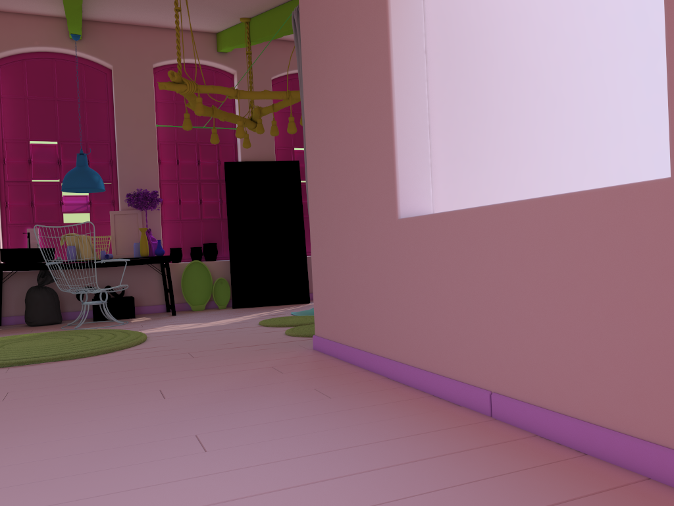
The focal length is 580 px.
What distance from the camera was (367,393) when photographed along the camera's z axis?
122 inches

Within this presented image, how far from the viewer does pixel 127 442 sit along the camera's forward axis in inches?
96.6

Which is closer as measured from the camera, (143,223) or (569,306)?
(569,306)

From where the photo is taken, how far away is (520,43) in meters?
3.71

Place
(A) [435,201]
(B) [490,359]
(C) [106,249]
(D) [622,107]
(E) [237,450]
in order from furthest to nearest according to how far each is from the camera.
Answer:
(C) [106,249]
(D) [622,107]
(A) [435,201]
(B) [490,359]
(E) [237,450]

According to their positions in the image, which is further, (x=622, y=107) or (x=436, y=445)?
(x=622, y=107)

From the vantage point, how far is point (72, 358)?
15.3ft

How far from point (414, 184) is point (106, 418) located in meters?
2.03

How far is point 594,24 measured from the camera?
13.0 ft

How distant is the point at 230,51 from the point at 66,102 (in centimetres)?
242

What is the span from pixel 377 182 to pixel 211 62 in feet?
20.6

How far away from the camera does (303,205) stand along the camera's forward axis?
31.3 ft

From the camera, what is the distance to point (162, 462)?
2183 mm

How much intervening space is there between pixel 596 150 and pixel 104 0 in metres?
5.34

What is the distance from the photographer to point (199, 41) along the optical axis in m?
8.69

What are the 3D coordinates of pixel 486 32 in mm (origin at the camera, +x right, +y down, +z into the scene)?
(925, -1402, 3607)

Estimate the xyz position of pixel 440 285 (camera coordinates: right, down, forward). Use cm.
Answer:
(51, 13, 290)

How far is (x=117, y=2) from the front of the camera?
6399mm

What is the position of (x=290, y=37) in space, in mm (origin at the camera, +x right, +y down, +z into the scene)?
(-695, -3330, 8745)

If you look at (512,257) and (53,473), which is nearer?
(53,473)

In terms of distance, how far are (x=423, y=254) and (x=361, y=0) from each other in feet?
5.46

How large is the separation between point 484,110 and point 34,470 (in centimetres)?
301

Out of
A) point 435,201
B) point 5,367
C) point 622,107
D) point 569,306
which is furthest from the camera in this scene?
point 5,367
